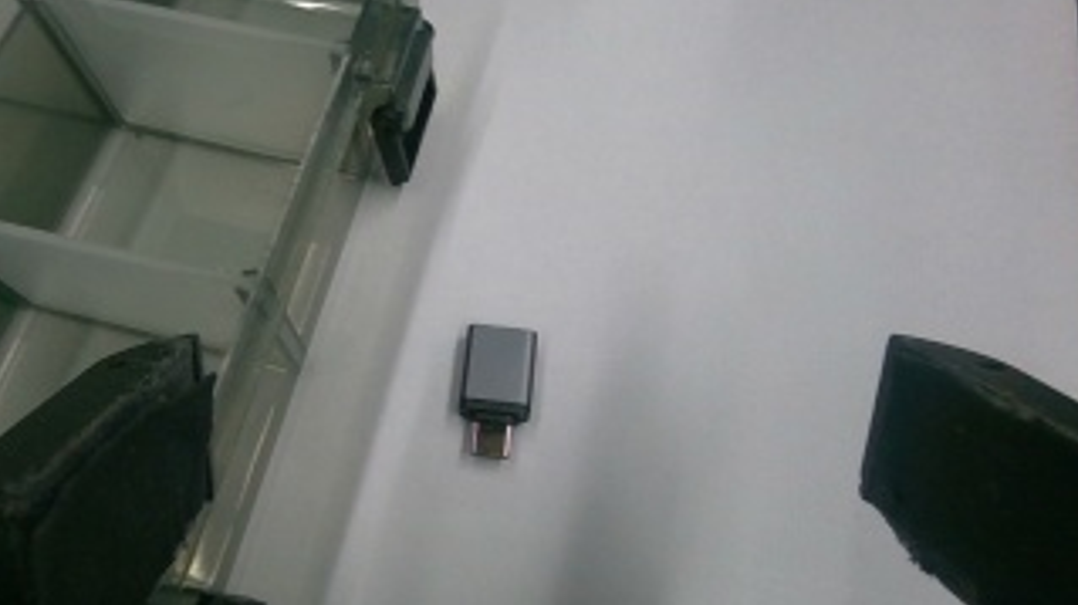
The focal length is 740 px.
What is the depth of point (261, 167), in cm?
17.3
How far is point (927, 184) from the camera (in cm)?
17.6
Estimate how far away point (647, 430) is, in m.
0.153
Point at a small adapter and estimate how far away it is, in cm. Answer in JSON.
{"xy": [501, 353], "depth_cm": 15.1}
